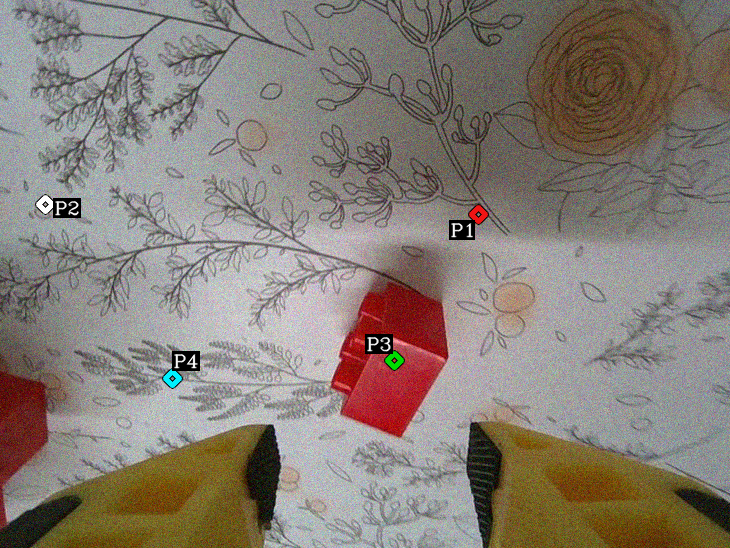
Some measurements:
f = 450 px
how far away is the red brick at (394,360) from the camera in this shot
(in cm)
12

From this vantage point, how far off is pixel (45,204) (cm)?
14

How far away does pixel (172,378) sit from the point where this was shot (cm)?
17

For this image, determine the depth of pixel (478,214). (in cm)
13

